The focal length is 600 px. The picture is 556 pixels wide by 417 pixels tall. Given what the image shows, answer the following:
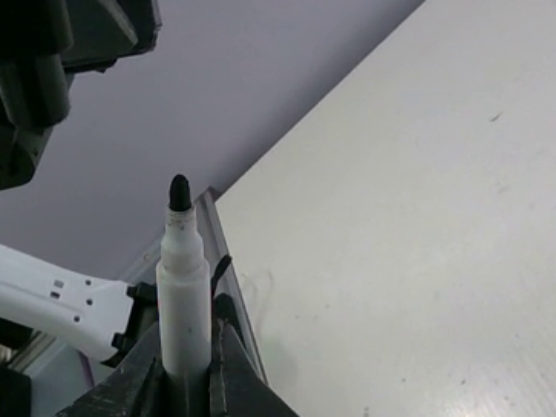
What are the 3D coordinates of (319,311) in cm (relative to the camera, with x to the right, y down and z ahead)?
(3.9, 10.0, 58.4)

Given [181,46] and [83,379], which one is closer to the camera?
[181,46]

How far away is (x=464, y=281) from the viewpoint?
49.5 cm

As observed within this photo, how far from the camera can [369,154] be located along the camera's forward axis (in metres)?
0.652

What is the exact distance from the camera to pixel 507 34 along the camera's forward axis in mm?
606

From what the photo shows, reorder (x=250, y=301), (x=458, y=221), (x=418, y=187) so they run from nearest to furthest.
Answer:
(x=458, y=221), (x=418, y=187), (x=250, y=301)

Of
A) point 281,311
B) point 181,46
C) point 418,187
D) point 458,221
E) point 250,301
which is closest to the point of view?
point 458,221

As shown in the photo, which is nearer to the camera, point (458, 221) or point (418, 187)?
point (458, 221)

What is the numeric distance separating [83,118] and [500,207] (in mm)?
482

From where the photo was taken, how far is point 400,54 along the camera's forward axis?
0.704m

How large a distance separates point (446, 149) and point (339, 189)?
0.401ft

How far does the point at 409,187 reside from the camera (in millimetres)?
590

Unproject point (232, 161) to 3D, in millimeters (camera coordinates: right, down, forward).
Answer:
(-63, -62, 817)

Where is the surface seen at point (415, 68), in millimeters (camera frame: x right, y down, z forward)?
(145, -148, 673)

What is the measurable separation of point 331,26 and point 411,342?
40.8 centimetres

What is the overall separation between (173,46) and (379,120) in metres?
0.249

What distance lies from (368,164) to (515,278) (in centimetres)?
21.9

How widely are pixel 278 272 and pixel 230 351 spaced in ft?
1.781

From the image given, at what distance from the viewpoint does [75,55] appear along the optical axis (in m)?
0.132

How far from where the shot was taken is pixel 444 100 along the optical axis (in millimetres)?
618

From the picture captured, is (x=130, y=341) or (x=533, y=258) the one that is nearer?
(x=533, y=258)

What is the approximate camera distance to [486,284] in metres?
0.481

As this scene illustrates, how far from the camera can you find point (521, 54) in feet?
1.910
